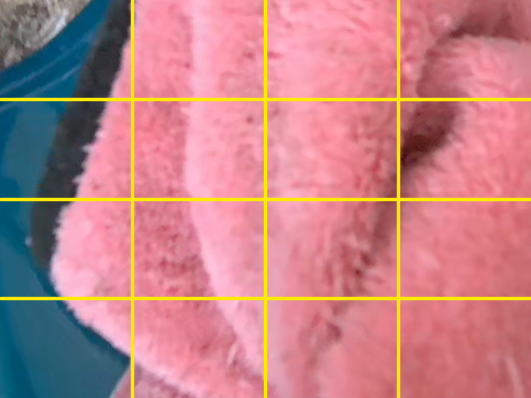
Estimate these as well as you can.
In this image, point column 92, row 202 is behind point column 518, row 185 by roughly 3 centimeters.
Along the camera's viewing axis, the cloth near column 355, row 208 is 7 centimeters out.
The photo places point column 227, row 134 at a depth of 8 centimeters.
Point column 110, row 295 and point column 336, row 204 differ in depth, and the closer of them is point column 336, row 204.
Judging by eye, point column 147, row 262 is 10 centimeters from the camera.
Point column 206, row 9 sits 8 centimeters from the camera.
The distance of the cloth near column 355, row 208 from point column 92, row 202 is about 4 centimeters.
